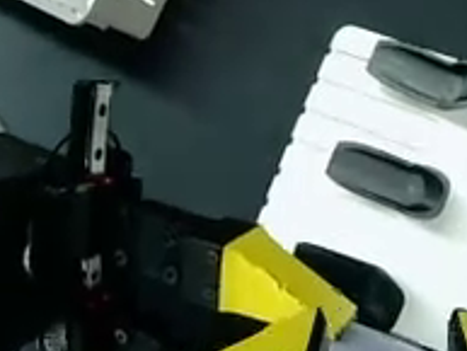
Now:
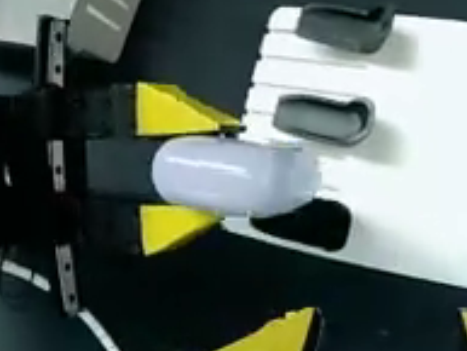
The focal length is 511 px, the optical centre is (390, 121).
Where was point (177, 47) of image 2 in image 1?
[218, 41]
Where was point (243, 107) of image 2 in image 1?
[289, 134]
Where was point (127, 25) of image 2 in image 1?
[162, 0]
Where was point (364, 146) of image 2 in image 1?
[426, 216]
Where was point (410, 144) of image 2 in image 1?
out of view
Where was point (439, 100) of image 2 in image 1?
out of view
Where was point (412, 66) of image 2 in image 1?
out of view
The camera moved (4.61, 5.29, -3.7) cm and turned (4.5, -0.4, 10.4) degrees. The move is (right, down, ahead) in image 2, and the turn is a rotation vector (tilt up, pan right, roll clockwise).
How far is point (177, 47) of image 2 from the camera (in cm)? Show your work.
In image 1: (218, 41)
Lens distortion: too large to triangulate
Depth: about 38.0 cm
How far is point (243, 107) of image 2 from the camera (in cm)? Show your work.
In image 1: (289, 134)
Lens distortion: small
Without the rotation = (289, 134) rotated by (-4.5, 0.4, -10.4) degrees = (300, 192)
Disparity in y = 192 - 107 = 85 px
Pixels from centre = 192 - 121 = 71 px
Depth = (focal length * move down - pixels from centre * move ahead) / disparity = (511 * 5.29 - 71 * (-3.7)) / 85 = (2703.19 - (-262.7)) / 85 = 2965.89 / 85 = 34.9 cm
